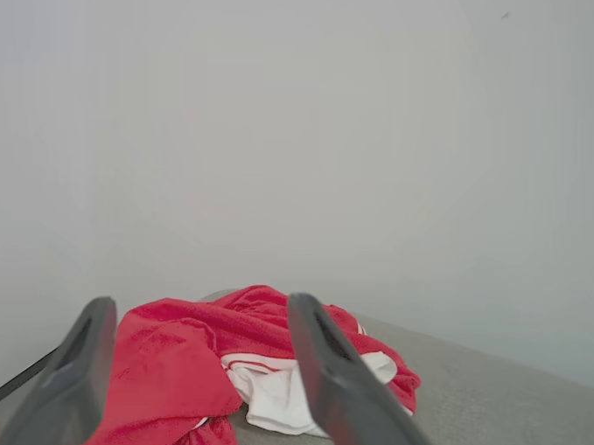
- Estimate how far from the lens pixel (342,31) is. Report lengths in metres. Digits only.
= 0.574
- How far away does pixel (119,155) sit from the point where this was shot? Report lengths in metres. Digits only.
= 0.727
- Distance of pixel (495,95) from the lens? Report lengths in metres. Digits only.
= 0.567
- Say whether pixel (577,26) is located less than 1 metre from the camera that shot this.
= yes
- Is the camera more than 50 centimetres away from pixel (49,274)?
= yes
